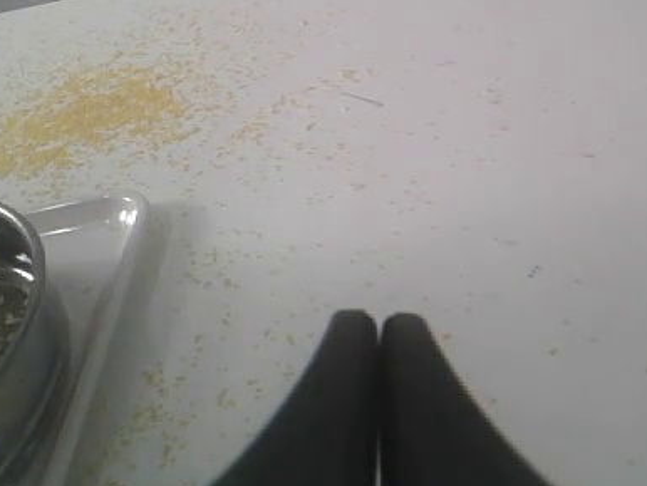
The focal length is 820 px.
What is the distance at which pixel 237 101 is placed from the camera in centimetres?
53.7

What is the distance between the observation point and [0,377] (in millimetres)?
310

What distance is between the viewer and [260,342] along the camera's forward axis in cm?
37.0

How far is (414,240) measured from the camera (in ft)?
1.282

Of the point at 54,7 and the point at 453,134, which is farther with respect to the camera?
the point at 54,7

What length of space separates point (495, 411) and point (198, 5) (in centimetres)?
47.8

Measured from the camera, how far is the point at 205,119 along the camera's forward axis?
20.91 inches

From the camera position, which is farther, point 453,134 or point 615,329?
point 453,134

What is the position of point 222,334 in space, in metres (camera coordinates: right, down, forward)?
(-0.045, 0.040, 0.381)

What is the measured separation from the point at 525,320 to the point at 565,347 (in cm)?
2.1

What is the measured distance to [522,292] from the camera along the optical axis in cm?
35.1

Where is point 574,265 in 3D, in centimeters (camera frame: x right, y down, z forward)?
(10.8, 1.0, 35.3)

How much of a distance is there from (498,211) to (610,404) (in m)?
0.114

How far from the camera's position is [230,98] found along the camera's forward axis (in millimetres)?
543

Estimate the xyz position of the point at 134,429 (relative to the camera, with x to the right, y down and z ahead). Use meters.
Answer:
(-0.076, 0.075, 0.355)

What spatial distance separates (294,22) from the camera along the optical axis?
0.603 meters

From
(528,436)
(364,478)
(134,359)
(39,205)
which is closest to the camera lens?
(364,478)

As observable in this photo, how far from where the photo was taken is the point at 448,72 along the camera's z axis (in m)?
0.491

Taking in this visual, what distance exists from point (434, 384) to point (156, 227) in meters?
0.374

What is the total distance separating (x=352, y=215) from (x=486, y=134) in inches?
3.42

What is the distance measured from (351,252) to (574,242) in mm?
104

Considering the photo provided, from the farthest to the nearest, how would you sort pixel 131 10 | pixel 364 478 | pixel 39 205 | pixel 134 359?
1. pixel 131 10
2. pixel 39 205
3. pixel 134 359
4. pixel 364 478
